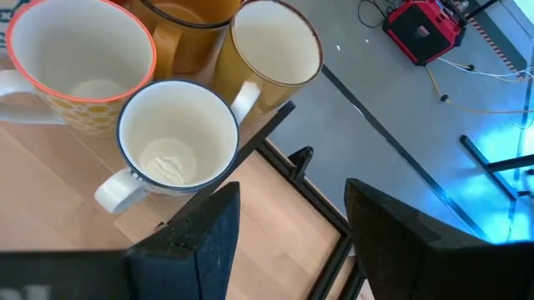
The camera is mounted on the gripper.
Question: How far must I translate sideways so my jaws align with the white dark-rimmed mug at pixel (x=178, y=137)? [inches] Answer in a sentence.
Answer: Measured sideways from the fingers, the position of the white dark-rimmed mug at pixel (x=178, y=137) is 3.6 in left.

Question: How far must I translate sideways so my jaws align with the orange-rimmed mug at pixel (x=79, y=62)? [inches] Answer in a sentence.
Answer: Measured sideways from the fingers, the position of the orange-rimmed mug at pixel (x=79, y=62) is 7.1 in left.

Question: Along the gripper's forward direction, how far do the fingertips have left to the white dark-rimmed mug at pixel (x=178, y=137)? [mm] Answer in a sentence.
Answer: The fingertips would draw even with the white dark-rimmed mug at pixel (x=178, y=137) after a forward move of 138 mm.

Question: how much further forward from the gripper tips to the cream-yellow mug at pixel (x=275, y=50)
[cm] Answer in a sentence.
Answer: The fingertips would draw even with the cream-yellow mug at pixel (x=275, y=50) after a forward move of 16.7 cm.

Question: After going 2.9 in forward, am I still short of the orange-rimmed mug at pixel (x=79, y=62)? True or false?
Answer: true

